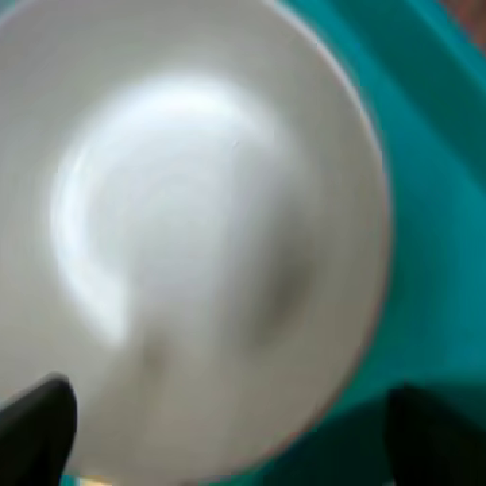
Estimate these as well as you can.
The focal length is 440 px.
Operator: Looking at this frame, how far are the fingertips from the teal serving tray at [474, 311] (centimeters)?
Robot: 8.5
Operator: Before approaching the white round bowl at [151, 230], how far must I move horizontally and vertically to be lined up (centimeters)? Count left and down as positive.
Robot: +2.6, -1.1
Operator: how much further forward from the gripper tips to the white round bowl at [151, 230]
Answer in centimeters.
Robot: 6.6
